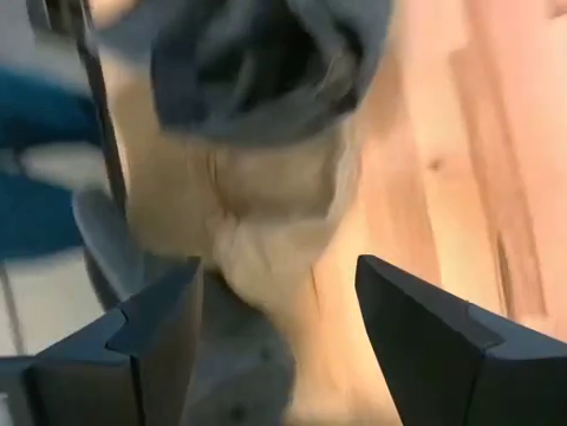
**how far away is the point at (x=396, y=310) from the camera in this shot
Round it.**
approximately 9 cm

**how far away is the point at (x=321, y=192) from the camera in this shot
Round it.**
approximately 31 cm

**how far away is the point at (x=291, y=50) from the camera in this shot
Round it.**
approximately 27 cm

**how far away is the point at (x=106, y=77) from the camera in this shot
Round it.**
approximately 37 cm

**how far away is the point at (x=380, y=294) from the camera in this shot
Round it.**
approximately 9 cm

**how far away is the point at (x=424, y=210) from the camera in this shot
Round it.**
approximately 28 cm

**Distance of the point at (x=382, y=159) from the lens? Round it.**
approximately 29 cm

